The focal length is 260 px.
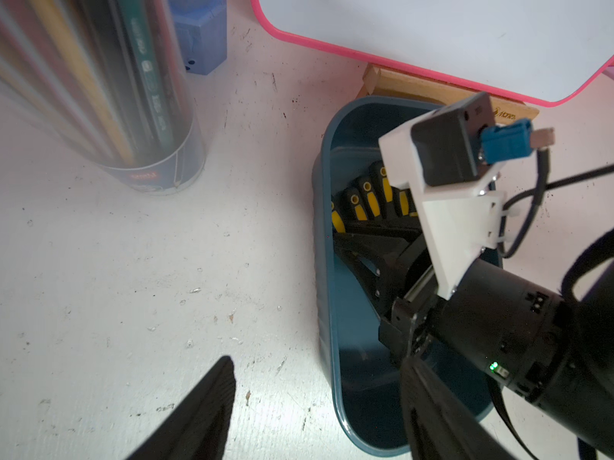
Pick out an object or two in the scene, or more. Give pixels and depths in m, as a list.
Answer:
- blue block (200, 35): 0.178 m

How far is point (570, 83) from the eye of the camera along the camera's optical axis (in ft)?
0.825

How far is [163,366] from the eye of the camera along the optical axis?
7.82 inches

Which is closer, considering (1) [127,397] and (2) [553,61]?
(1) [127,397]

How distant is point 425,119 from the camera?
4.64 inches

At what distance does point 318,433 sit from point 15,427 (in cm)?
21.1

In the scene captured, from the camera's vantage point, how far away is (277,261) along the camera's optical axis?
227 mm

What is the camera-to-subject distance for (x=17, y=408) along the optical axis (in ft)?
0.572

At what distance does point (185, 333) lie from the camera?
0.204 metres

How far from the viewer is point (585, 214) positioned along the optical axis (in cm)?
36.4

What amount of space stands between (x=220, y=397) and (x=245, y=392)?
15.2cm

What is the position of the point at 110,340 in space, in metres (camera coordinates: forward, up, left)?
(0.190, -0.074, 0.140)

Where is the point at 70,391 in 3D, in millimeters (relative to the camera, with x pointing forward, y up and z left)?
(182, -103, 160)

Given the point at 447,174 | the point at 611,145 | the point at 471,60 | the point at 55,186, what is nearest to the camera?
the point at 447,174

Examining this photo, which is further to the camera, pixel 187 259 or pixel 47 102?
pixel 187 259

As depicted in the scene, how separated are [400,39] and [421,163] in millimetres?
133

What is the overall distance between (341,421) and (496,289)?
12.9 centimetres

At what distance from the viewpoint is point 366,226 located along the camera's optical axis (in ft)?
0.726
